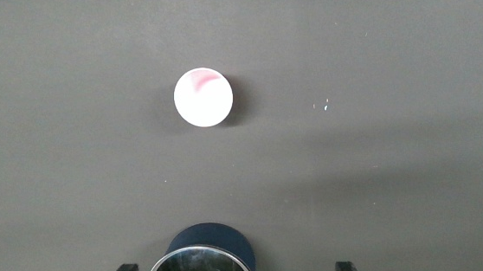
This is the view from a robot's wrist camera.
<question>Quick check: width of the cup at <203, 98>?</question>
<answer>I'd say 7.8 centimetres.</answer>
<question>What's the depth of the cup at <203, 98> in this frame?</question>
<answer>The cup at <203, 98> sits about 45.3 centimetres away.</answer>
